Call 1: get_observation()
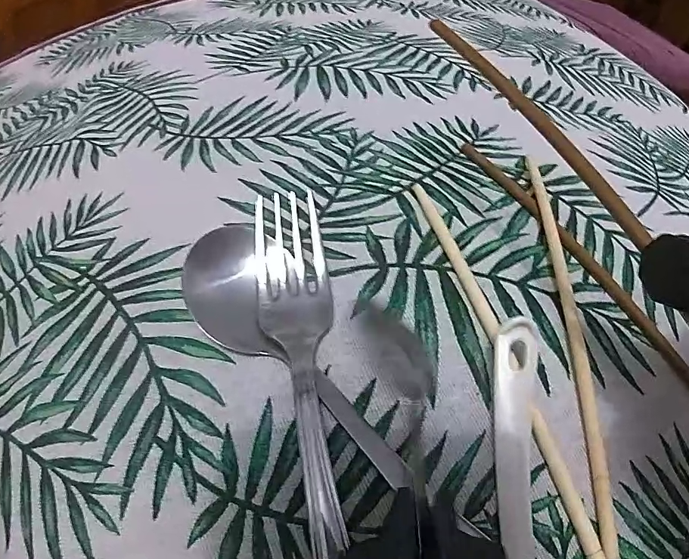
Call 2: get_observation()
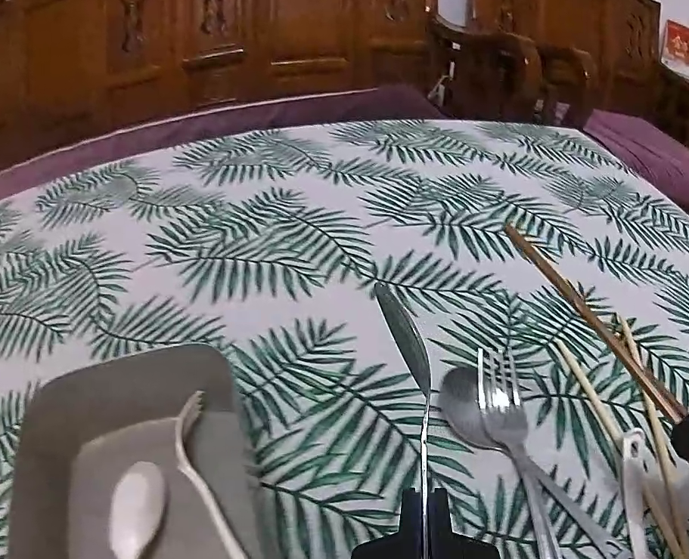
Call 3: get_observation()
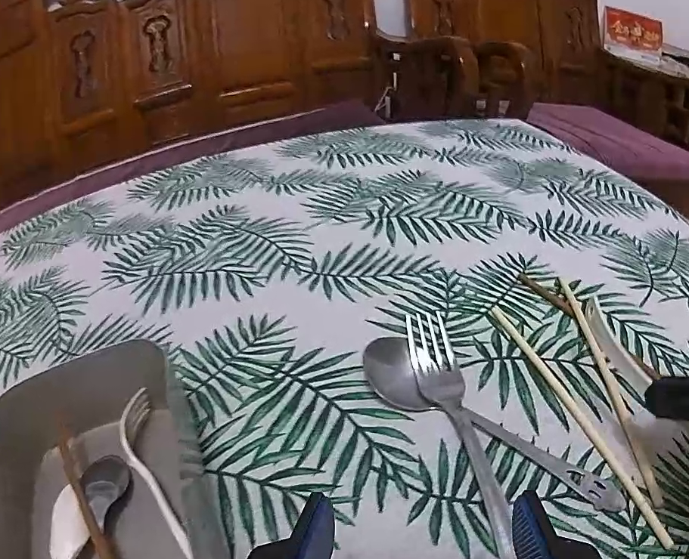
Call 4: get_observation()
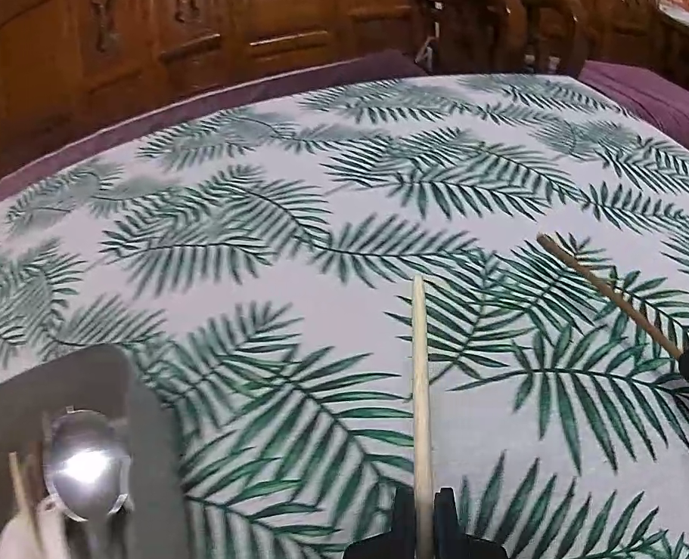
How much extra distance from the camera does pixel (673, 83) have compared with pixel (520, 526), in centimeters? 88.1cm
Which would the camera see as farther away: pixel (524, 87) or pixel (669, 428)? pixel (524, 87)
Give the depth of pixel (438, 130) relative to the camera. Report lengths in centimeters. 46.1cm
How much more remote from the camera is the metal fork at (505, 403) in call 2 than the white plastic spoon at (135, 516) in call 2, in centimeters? 6.7cm
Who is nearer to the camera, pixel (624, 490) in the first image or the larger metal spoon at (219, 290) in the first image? pixel (624, 490) in the first image
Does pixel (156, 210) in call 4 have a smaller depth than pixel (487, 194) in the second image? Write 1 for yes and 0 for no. 1
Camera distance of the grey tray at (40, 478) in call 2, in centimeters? 19.1cm
